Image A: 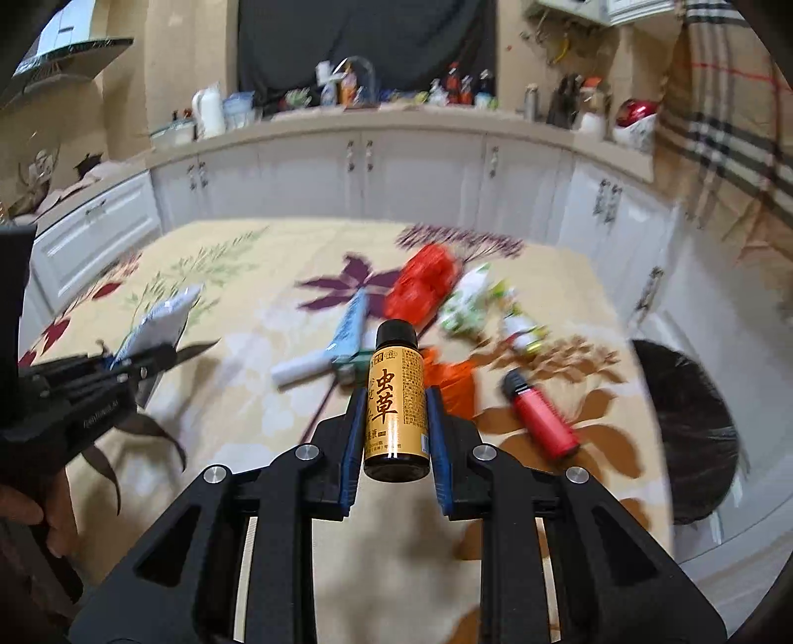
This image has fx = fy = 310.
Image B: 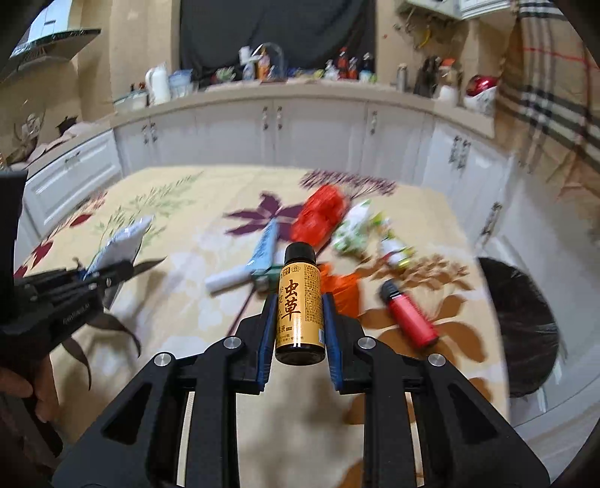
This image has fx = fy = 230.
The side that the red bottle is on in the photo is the right.
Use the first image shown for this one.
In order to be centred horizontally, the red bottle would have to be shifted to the left.
